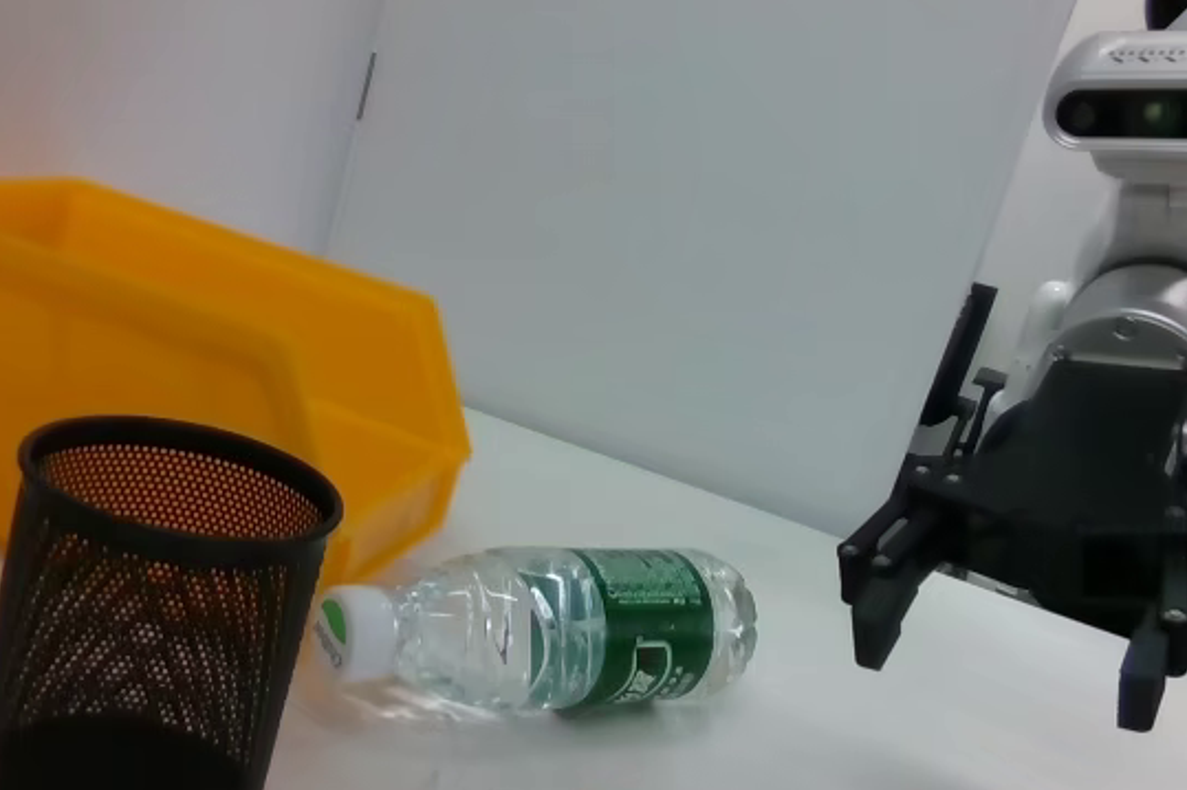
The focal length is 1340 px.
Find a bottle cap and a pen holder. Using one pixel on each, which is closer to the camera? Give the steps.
Bottle cap: at (355, 621), depth: about 44.4 cm
Pen holder: at (166, 551), depth: about 31.5 cm
Comparison: 31.5 < 44.4
Answer: pen holder
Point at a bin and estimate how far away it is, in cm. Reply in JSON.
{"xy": [23, 302], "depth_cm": 47.6}
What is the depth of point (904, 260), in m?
0.80
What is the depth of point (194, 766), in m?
0.34
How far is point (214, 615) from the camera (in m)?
0.33
